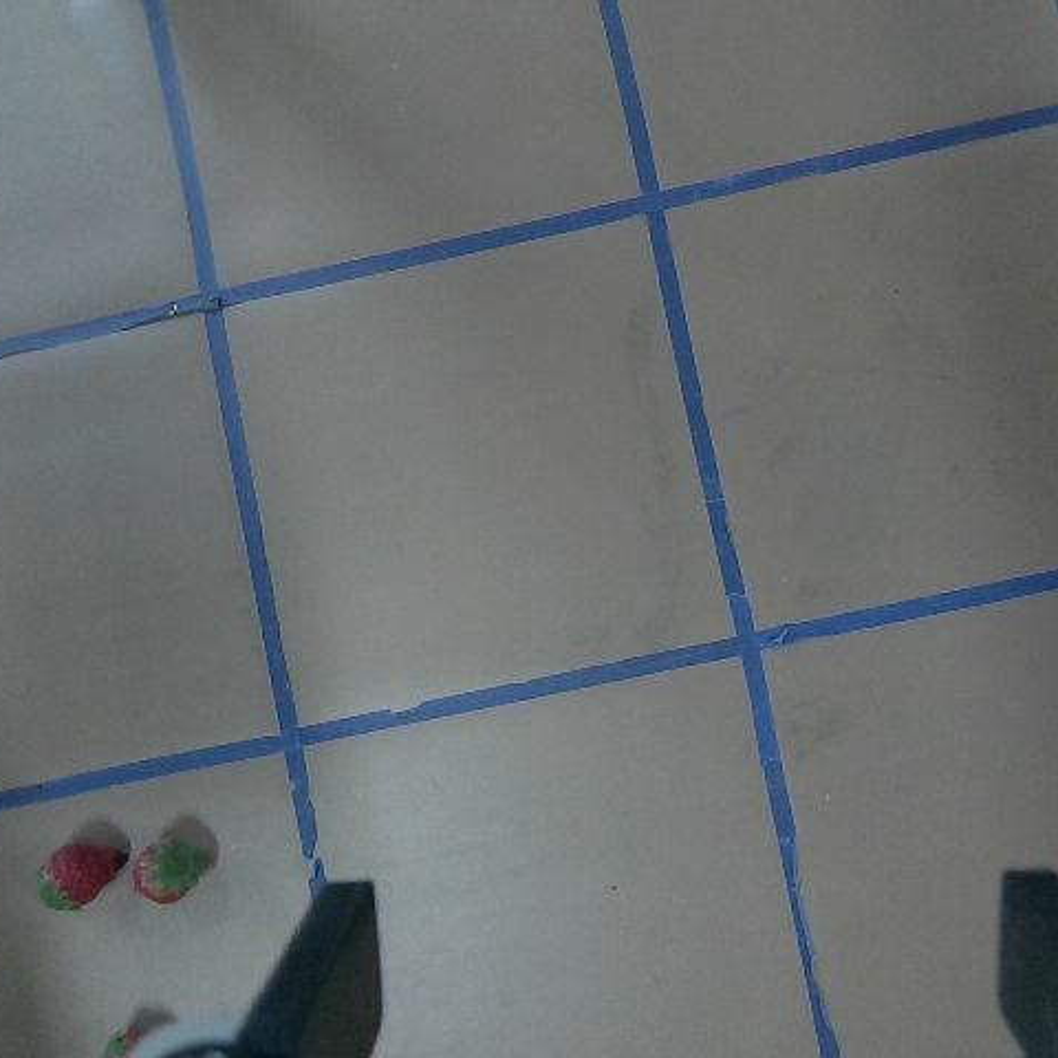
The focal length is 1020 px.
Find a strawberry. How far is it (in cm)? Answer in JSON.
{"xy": [76, 871], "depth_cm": 51.2}
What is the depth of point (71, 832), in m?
0.539
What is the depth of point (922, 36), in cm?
53.9
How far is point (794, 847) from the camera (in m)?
0.526
